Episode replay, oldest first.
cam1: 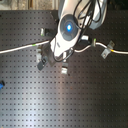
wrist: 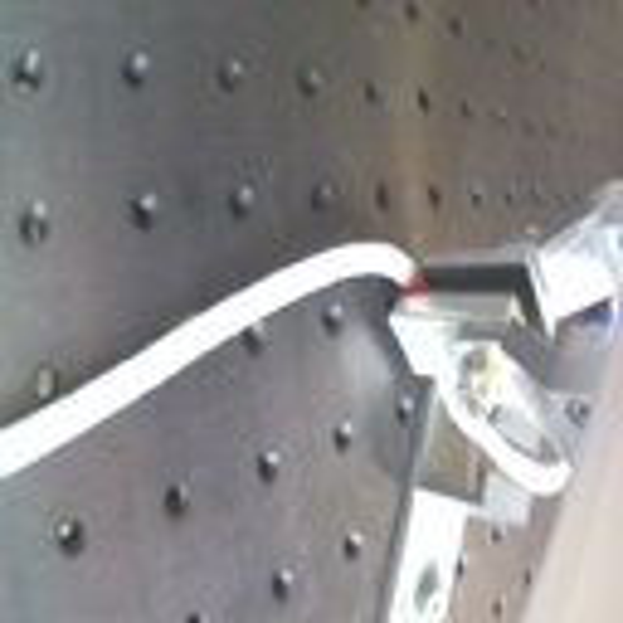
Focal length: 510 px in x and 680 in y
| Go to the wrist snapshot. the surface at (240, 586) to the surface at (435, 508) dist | 70 mm. |
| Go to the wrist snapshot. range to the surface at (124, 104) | 106 mm. |
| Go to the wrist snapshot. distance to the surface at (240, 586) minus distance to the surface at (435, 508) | -39 mm. |
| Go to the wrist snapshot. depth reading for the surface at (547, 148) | 221 mm. |
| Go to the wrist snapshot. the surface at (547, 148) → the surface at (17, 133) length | 219 mm. |
